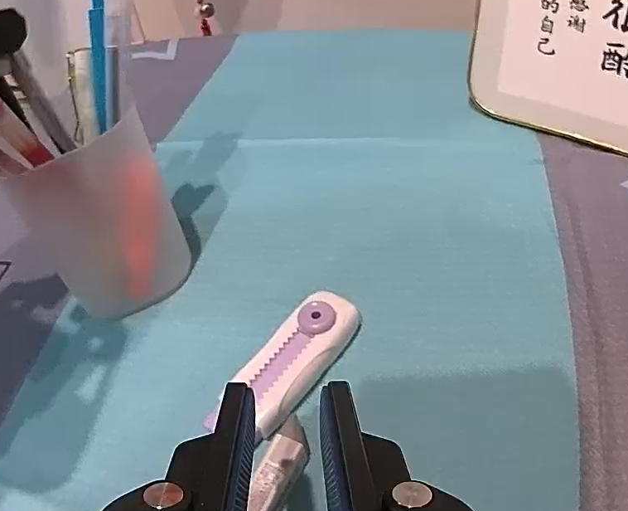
- Please tell me the depth of pixel (x=464, y=399) as seen from the camera.
- 19.0 centimetres
- Please tell me the depth of pixel (x=611, y=35) as seen from the camera.
- 25.1 centimetres
- Please tell me the depth of pixel (x=162, y=138) as seen from the camera.
- 34.9 centimetres
- Please tell me the depth of pixel (x=520, y=308) as seen from the camera.
- 21.4 centimetres
- Please tell me the depth of pixel (x=48, y=415) as seen from the camera.
- 20.4 centimetres
- Please tell me the depth of pixel (x=496, y=155) as seen from the camera.
- 28.8 centimetres
